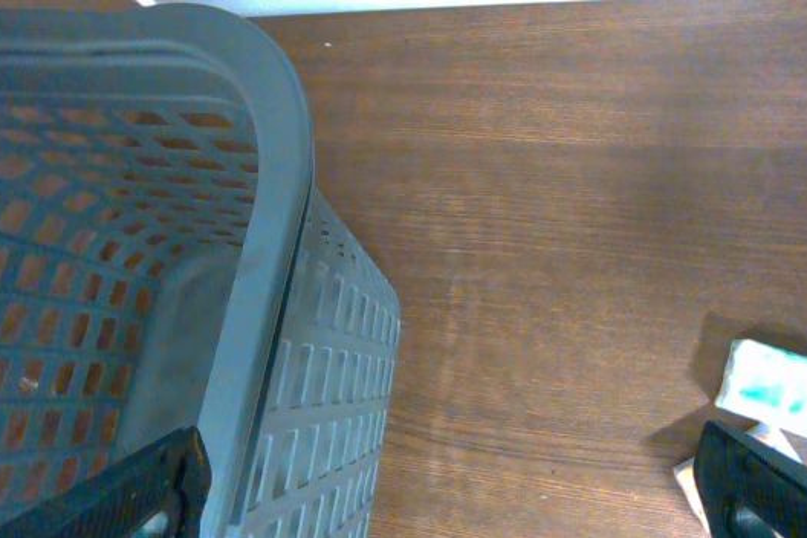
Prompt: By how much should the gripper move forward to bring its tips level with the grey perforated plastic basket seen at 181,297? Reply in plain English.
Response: Roughly 32.7 centimetres ahead of the tips.

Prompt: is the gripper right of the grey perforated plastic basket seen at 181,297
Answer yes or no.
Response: yes

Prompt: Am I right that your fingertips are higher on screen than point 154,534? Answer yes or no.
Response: Yes.

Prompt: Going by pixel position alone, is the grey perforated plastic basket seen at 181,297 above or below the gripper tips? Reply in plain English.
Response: In the photo, the grey perforated plastic basket seen at 181,297 is above the gripper tips.

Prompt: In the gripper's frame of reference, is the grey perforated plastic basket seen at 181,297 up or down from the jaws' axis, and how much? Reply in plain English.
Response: Move the gripper 14.4 centimetres down.

